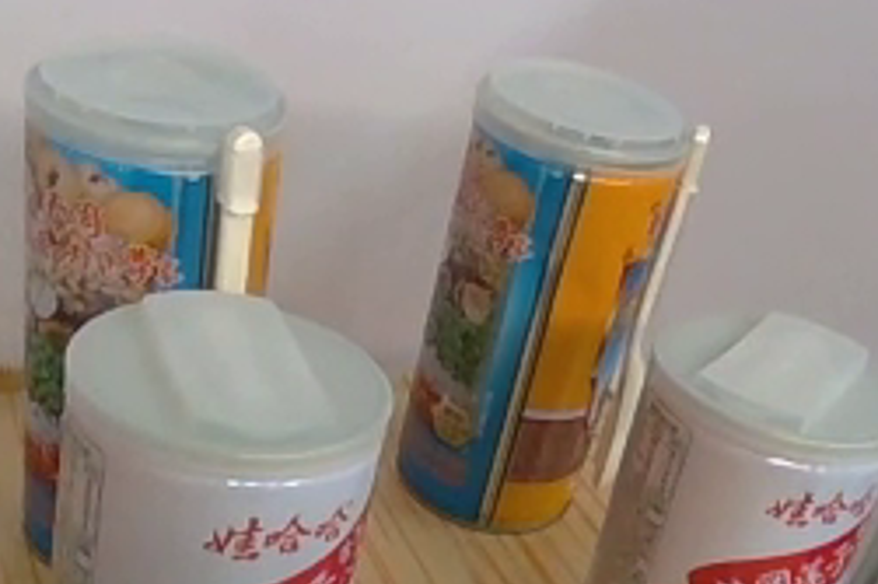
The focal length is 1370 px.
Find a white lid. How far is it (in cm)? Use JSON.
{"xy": [218, 379], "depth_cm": 27.0}
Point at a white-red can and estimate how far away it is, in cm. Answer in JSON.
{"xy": [764, 442], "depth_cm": 31.5}
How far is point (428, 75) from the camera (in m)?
0.614
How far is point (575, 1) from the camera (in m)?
0.629
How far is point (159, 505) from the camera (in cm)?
25.8
